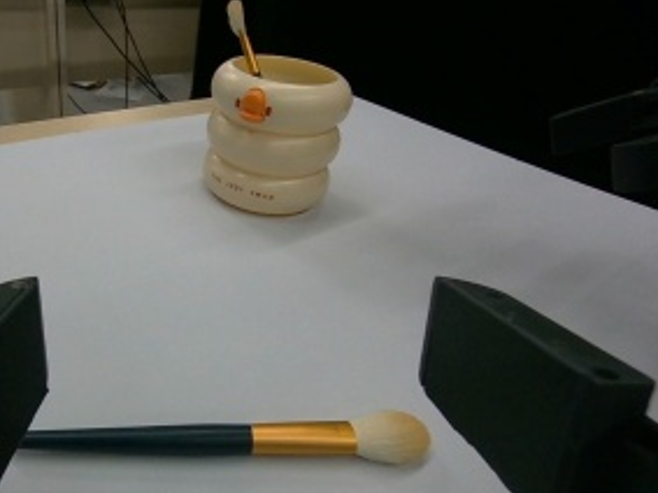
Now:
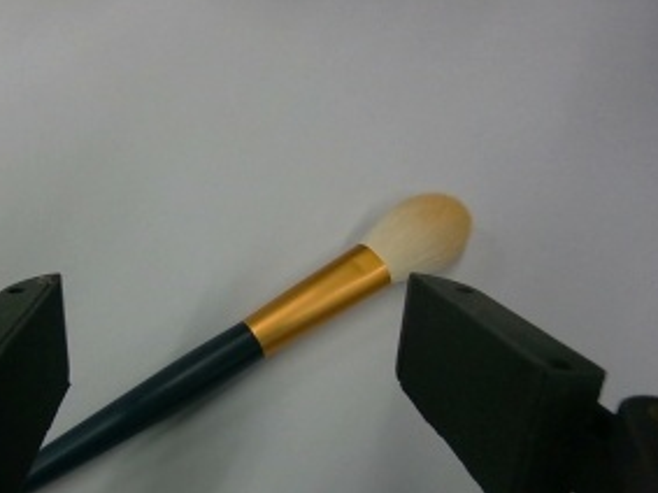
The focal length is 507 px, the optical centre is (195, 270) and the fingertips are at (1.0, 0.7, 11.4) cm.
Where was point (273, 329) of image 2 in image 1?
[264, 436]
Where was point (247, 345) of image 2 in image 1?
[240, 434]
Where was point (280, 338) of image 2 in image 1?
[269, 444]
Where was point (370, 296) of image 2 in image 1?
[341, 457]
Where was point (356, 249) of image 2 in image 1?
[341, 421]
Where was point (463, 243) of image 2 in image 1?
[422, 450]
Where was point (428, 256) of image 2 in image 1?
[389, 446]
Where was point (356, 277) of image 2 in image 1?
[335, 436]
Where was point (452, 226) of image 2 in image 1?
[413, 432]
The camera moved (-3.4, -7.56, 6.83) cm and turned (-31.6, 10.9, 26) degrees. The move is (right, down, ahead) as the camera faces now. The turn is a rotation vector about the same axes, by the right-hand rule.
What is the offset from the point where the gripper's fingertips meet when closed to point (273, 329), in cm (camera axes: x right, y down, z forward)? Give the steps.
Match in image 1: (264, 436)
Lens distortion: small
Without the rotation = (264, 436) rotated by (31.6, -10.9, -26) degrees = (168, 133)
Shift in y = 133 - 329 = -196 px
Pixels from centre = 133 - 270 = -137 px
Depth = (focal length * move down - pixels from centre * move ahead) / shift = (507 * (-7.56) - (-137) * 6.83) / (-196) = (-3832.92 - (-935.71)) / (-196) = -2897.21 / (-196) = 14.8 cm
Right of the camera = (x - centre x) * depth / focal length = (273 - 195) * 14.8 / 507 = 2.3 cm
Down from the camera = (y - centre y) * depth / focal length = (329 - 270) * 14.8 / 507 = 1.7 cm
Offset = (right, down, depth) - fingertips = (2.3, 1.7, 14.8) - (1.0, 0.7, 11.4) = (1.3, 1.0, 3.4) cm
Would closing now pinch that exact spot? no
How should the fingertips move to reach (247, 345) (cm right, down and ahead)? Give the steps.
Match in image 1: (240, 434)
Lens distortion: small
Without the rotation = (240, 434) rotated by (31.6, -10.9, -26) degrees = (147, 142)
Shift in y = 142 - 345 = -203 px
Pixels from centre = 142 - 270 = -128 px
Depth = (focal length * move down - pixels from centre * move ahead) / shift = (507 * (-7.56) - (-128) * 6.83) / (-203) = (-3832.92 - (-874.24)) / (-203) = -2958.68 / (-203) = 14.6 cm
Right of the camera = (x - centre x) * depth / focal length = (247 - 195) * 14.6 / 507 = 1.5 cm
Down from the camera = (y - centre y) * depth / focal length = (345 - 270) * 14.6 / 507 = 2.2 cm
Offset = (right, down, depth) - fingertips = (1.5, 2.2, 14.6) - (1.0, 0.7, 11.4) = (0.5, 1.5, 3.2) cm
Would closing now pinch that exact spot? no
